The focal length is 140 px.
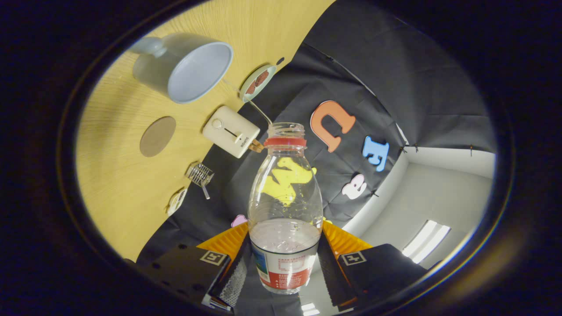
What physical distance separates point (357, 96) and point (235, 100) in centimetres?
82.8

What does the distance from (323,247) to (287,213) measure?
0.048 meters

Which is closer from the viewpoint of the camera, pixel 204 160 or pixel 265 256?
pixel 265 256

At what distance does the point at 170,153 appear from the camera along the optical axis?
295 mm

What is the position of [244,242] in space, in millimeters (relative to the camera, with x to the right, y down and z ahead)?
(-32, 71, 94)

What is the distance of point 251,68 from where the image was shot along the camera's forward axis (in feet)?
1.157

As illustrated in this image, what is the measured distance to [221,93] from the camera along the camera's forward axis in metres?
0.336

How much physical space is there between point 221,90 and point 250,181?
0.610 metres

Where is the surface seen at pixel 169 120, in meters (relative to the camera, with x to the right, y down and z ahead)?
(-0.233, -0.099, 0.207)

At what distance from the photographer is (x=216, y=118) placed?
379mm

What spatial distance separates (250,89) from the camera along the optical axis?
0.473 m

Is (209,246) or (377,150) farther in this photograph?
(377,150)

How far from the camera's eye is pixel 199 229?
2.755ft

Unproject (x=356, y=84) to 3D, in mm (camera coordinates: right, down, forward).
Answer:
(514, -646, 792)

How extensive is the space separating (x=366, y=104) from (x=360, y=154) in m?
0.446

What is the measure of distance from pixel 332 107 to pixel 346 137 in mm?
255

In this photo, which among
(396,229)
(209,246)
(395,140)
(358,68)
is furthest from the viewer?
(396,229)

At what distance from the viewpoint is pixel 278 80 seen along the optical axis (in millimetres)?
696

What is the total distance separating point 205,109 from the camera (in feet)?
1.090

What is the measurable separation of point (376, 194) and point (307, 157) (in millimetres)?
1024

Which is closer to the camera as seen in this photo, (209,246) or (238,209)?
(209,246)

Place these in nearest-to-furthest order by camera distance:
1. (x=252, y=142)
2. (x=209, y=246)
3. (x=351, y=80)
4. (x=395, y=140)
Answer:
(x=209, y=246), (x=252, y=142), (x=351, y=80), (x=395, y=140)

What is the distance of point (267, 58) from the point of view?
0.364 meters
